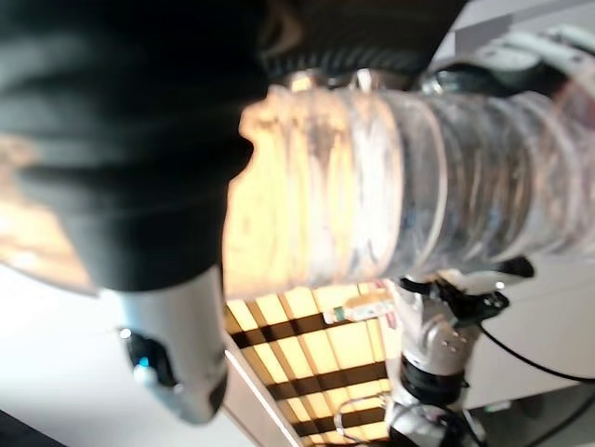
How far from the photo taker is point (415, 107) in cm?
10.5

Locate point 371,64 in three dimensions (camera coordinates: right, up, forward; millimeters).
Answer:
(26, 52, 88)

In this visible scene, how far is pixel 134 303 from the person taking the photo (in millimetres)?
75

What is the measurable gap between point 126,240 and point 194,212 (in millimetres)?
16

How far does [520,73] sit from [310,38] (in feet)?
0.419

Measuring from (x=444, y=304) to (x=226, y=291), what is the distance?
205 mm

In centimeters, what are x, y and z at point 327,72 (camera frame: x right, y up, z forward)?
(1.4, 5.1, 9.1)

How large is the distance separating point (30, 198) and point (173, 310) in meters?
0.040

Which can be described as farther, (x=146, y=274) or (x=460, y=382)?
(x=460, y=382)

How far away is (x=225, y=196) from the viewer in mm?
68

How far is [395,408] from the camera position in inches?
11.57

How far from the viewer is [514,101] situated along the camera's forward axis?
11.8 cm

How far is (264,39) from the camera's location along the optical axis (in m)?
0.058

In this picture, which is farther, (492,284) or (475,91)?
(492,284)

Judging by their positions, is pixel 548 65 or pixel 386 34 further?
pixel 548 65

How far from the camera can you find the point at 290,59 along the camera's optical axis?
72 mm

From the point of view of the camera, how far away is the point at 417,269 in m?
0.124

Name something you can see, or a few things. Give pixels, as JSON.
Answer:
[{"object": "bottle", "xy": [419, 186]}]
